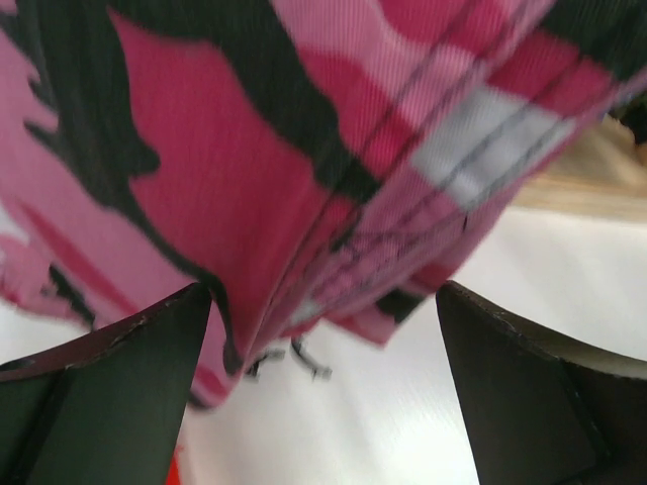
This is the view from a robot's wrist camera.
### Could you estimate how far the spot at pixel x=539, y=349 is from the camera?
around 8.4 cm

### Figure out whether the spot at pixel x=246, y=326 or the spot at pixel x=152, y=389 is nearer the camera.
the spot at pixel x=152, y=389

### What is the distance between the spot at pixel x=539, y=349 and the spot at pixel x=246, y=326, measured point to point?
around 9.6 cm

